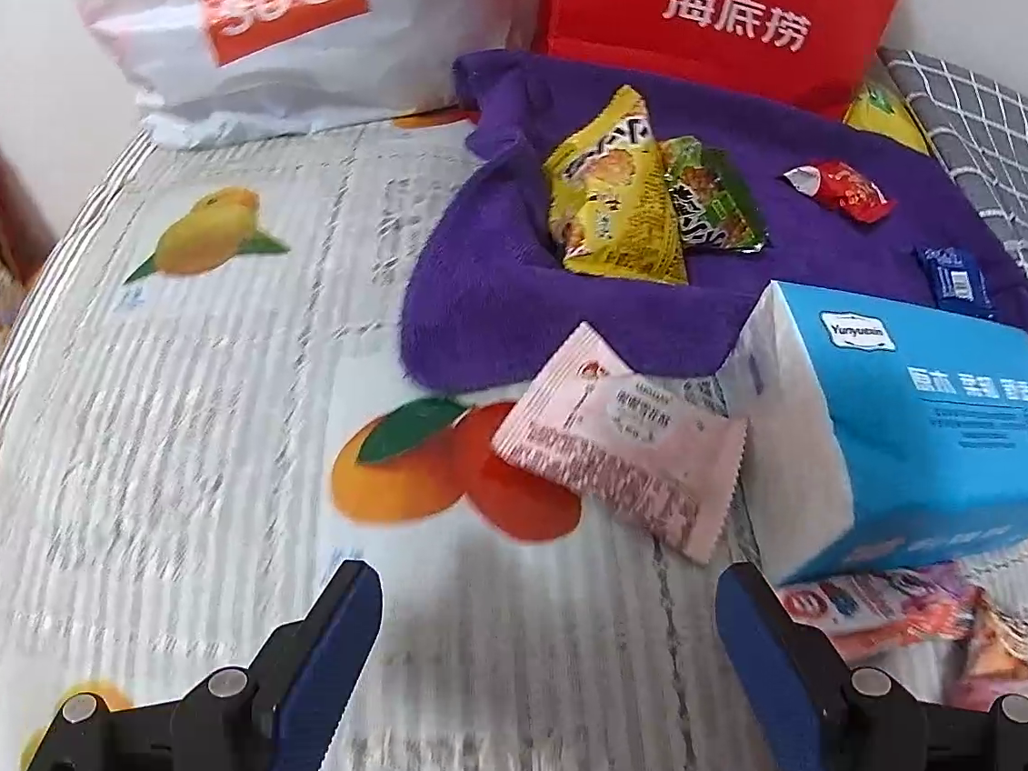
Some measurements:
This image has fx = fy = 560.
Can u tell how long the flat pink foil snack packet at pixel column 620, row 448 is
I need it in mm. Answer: That's around 77 mm.
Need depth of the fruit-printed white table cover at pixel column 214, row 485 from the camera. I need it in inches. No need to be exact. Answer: The fruit-printed white table cover at pixel column 214, row 485 sits about 7 in away.
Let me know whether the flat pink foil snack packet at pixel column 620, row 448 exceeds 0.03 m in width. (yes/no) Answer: yes
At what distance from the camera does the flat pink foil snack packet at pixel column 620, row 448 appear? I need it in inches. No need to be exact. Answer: The camera is 7 in from the flat pink foil snack packet at pixel column 620, row 448.
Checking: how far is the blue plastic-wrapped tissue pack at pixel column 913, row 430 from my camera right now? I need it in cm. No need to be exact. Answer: Roughly 14 cm from the viewpoint.
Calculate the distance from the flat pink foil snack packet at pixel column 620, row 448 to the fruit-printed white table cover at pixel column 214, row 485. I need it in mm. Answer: Straight line: 137 mm.
